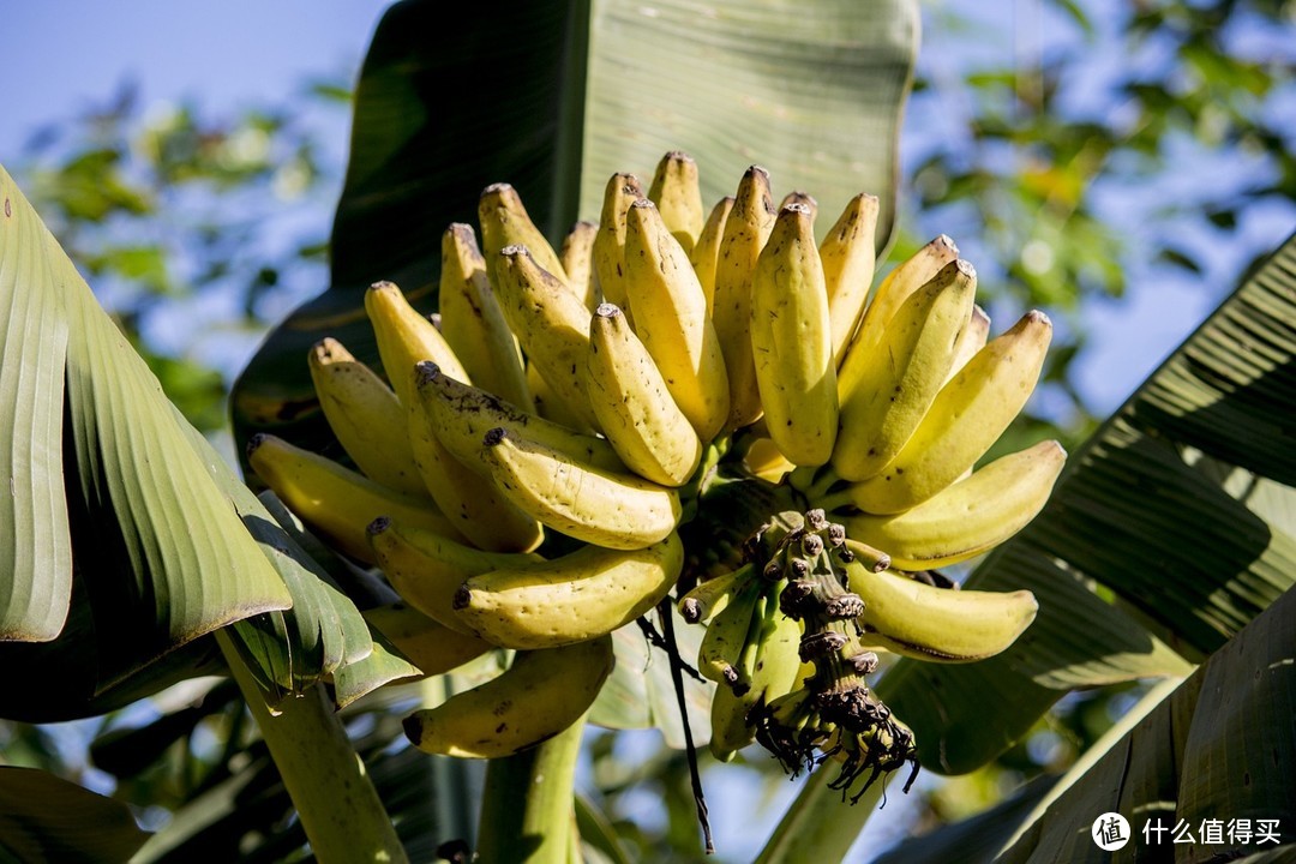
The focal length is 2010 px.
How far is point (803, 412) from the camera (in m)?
0.988
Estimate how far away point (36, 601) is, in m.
0.854
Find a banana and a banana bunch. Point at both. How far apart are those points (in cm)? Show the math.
Banana: at (793, 341), depth ≈ 98.0 cm
Banana bunch: at (637, 443), depth ≈ 97.0 cm
Gap across the image ≈ 9.1 cm
Depth gap = 98.0 - 97.0 = 1.0 cm
Total distance = √(gap across the image² + depth gap²) = √(9.1² + 1.0²) = 9.2 cm
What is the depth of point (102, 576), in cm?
90.5
